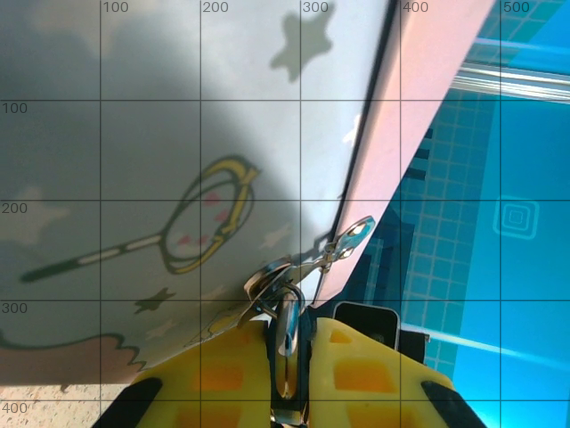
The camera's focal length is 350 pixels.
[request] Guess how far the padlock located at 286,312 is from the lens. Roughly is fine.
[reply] That's 0.07m.
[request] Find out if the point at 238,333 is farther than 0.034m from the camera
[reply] yes
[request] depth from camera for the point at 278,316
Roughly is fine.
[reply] 0.07m or so.
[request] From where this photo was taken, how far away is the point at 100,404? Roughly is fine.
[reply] About 0.24m from the camera.
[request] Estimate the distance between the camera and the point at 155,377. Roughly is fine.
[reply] About 0.06m.
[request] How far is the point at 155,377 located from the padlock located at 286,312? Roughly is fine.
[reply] Straight line: 0.03m.
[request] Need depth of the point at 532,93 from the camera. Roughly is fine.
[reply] It's roughly 0.66m from the lens.
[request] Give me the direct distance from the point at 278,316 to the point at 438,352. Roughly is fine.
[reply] Around 0.67m.
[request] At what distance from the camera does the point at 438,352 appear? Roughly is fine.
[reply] It's 0.63m away.
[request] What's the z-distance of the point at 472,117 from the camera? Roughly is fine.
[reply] Roughly 0.68m from the viewpoint.
